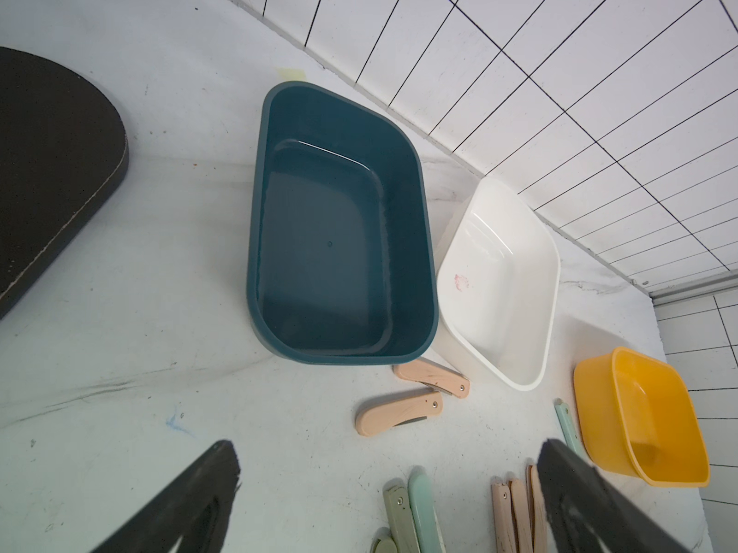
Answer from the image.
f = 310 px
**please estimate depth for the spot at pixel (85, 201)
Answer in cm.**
I'd estimate 22.2 centimeters.

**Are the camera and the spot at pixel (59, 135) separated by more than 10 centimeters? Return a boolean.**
True

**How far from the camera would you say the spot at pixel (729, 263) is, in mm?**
Close to 630 millimeters.

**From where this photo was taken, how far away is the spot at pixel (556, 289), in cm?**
About 39.6 centimeters.

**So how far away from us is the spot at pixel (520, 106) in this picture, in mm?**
Somewhere near 443 millimeters.

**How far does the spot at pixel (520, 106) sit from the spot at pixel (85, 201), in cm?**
roughly 50.4 centimeters

